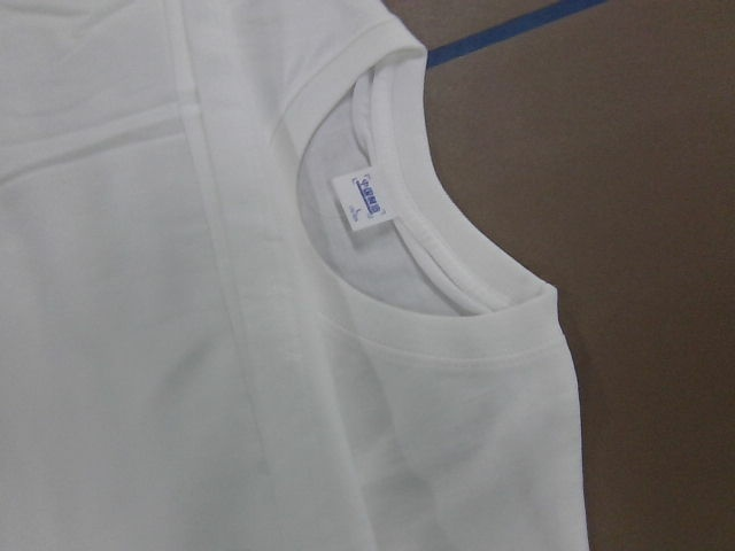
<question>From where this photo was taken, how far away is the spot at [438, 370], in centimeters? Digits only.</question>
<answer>24.8</answer>
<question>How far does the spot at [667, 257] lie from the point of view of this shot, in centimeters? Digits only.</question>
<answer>25.1</answer>
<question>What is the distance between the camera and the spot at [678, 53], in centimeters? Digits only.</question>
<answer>27.4</answer>
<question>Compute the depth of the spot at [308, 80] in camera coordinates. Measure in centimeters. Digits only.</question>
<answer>29.0</answer>
